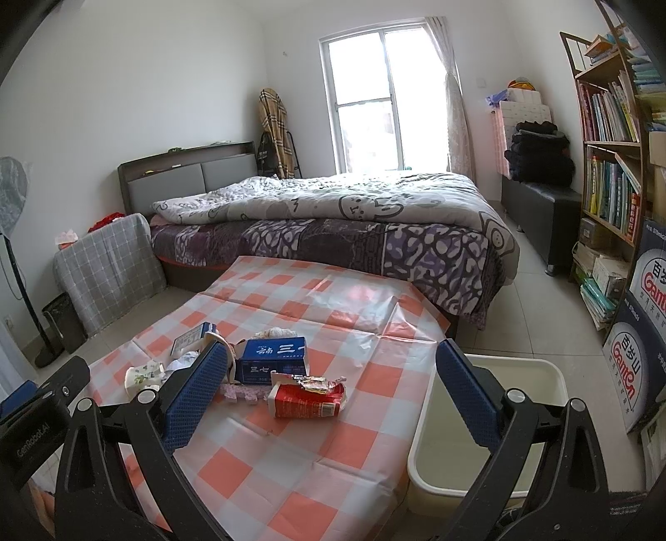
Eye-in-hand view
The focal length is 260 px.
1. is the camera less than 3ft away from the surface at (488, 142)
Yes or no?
no
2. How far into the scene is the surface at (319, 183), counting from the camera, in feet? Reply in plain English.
Looking through the camera, the surface at (319, 183) is about 5.7ft away.
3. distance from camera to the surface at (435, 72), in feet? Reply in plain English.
The estimated depth of the surface at (435, 72) from the camera is 6.1ft.
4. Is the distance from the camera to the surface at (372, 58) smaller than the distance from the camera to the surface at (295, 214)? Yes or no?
no
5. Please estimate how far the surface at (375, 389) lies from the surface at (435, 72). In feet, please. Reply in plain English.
Straight-line distance, the surface at (375, 389) to the surface at (435, 72): 9.4ft.
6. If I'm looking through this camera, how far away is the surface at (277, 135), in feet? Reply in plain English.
The z-distance from the camera to the surface at (277, 135) is 8.4ft.
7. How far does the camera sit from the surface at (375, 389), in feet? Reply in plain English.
The depth at the surface at (375, 389) is 1.1ft.
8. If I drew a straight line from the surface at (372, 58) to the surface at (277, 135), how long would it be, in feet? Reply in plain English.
The surface at (372, 58) and the surface at (277, 135) sit about 4.6ft from each other.
